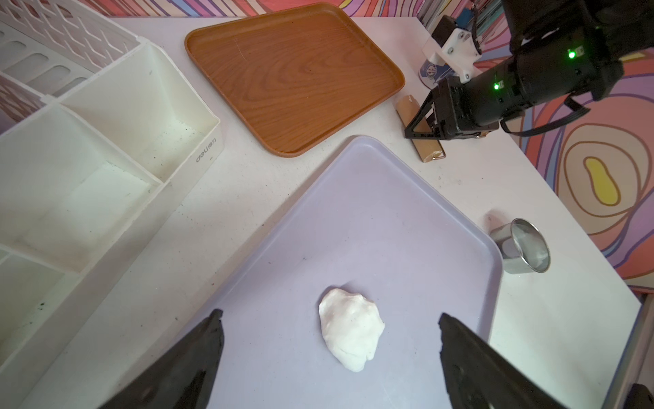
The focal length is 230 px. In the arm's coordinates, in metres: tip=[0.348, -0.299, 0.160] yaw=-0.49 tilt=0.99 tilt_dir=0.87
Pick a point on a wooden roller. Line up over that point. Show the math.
Wooden roller: pixel (425, 151)
Spot straight below the gripper: (281, 331)
Offset right in the image: about 0.199 m
Offset up in the image: about 0.232 m
Image right, in the arm's axes = (cos(yaw), sin(yaw)) = (cos(-0.49), sin(-0.49)) = (0.882, -0.471)
Image up, in the arm's axes = (-sin(yaw), cos(yaw)) = (0.471, 0.882)
Move = offset right * image right + offset up * image up = 0.199 * (0.882, -0.471) + 0.232 * (0.471, 0.882) = (0.285, 0.111) m
Target = tip + move = (0.348, -0.299) + (0.285, 0.111) = (0.633, -0.188) m
Distance to move = sqrt(0.285^2 + 0.111^2) = 0.306 m
Lined up already (within 0.02 m)? 0.306 >= 0.02, so no
